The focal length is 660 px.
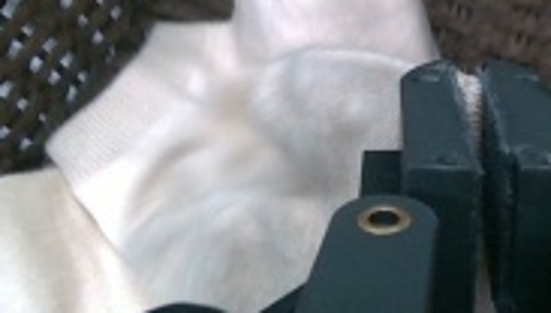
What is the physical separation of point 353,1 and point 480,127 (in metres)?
0.096

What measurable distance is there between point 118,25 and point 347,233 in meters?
0.188

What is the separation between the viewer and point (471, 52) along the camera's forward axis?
212mm

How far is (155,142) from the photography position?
0.675 feet

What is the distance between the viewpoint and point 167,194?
0.651 ft

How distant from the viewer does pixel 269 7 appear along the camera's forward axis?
19.1cm

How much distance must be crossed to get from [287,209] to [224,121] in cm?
4.1

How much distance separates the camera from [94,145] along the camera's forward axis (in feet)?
0.683

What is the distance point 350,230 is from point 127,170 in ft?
0.474

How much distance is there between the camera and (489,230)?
0.275 feet

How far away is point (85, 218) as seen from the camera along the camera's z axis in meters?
0.204

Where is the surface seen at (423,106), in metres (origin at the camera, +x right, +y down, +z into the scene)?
(0.021, -0.007, 0.091)

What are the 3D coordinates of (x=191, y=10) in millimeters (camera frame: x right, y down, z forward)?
(-30, -55, 250)

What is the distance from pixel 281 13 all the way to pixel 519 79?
0.103 meters

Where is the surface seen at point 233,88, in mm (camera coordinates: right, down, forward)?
(-12, -22, 211)

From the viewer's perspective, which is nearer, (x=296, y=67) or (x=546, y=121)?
(x=546, y=121)

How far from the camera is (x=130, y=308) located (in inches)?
7.41

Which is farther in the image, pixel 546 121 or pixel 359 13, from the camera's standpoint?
pixel 359 13

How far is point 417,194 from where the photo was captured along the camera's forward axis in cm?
7.7
